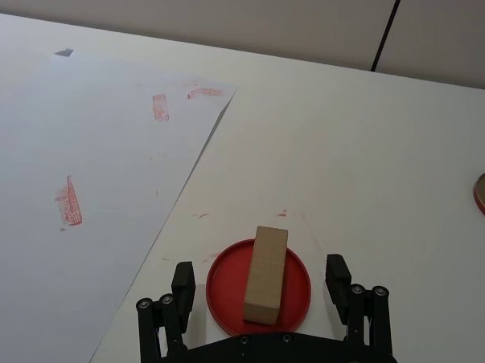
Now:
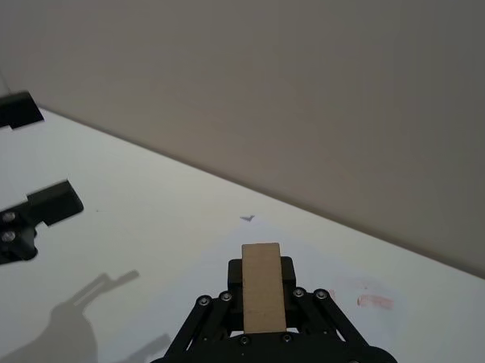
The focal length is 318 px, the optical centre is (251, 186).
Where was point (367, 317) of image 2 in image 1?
[197, 105]
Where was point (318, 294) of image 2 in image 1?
on the gripper
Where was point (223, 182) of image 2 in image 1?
[33, 25]
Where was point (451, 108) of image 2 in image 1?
out of view
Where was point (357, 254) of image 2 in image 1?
[188, 62]
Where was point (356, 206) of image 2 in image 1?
[180, 14]
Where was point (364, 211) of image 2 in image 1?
[189, 17]
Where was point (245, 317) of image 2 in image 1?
on the gripper
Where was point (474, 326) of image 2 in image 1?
[294, 93]
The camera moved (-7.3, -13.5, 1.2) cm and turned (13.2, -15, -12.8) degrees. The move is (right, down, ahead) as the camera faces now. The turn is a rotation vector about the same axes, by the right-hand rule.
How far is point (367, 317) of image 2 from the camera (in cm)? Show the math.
Same point in image 1: (197, 105)
Lens distortion: small
With the camera's turn undone = (197, 105) rotated by (-13.2, 15, 12.8) degrees = (291, 180)
Parallax in y = 180 - 317 = -137 px
Pixels from centre = 180 - 186 = -6 px
Depth = (focal length · move down - pixels from centre · move ahead) / parallax = (318 · (-13.5) - (-6) · 1.2) / (-137) = (-4293 - (-7.2)) / (-137) = -4285.8 / (-137) = 31.3 cm
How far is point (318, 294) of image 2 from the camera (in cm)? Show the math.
Same point in image 1: it moves with the camera, so can't triangulate
Depth by eye ≈ 14.3 cm
